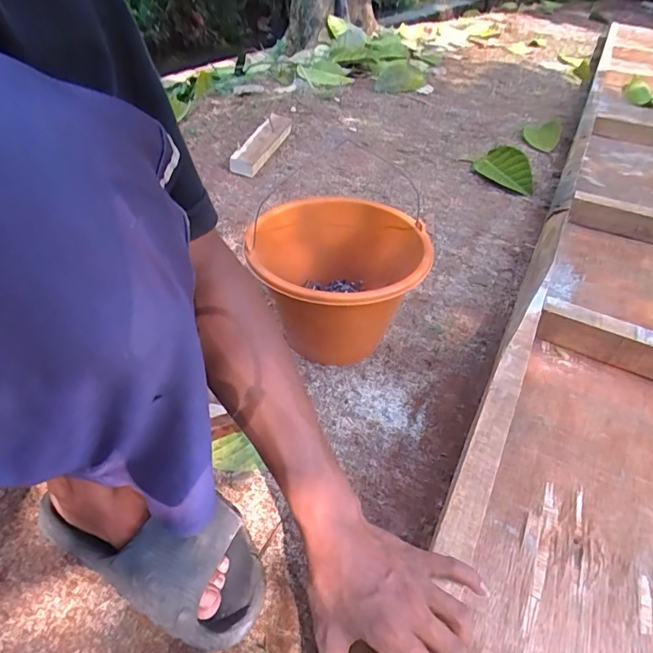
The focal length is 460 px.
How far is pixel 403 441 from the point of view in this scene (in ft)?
1.939

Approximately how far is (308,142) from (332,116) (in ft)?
0.645

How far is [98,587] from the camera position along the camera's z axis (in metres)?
0.452

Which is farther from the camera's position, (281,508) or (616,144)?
(616,144)

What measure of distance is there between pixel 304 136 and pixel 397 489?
41.45 inches

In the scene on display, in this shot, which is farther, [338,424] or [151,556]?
[338,424]

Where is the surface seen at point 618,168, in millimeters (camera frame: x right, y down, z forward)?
(777, -420, 1219)

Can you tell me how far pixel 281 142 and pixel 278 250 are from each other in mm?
640

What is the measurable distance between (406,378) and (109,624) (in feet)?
1.457

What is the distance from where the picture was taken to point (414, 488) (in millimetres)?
544

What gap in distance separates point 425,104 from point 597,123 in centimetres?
53.4

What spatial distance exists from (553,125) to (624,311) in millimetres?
733

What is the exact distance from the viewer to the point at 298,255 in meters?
0.724

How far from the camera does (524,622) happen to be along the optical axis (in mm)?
417

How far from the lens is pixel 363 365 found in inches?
26.39

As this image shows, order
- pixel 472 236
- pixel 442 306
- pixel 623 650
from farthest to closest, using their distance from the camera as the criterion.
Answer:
pixel 472 236, pixel 442 306, pixel 623 650

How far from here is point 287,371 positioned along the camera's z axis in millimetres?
380

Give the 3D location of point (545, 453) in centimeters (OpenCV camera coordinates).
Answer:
(26.2, 15.2, 54.9)

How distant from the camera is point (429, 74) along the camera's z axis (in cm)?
191.5

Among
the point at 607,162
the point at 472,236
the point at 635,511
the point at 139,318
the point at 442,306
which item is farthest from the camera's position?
the point at 607,162

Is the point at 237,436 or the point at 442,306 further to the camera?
the point at 442,306

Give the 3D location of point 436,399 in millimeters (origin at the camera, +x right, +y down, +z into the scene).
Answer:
(154, 102, 641)

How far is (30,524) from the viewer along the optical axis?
493mm
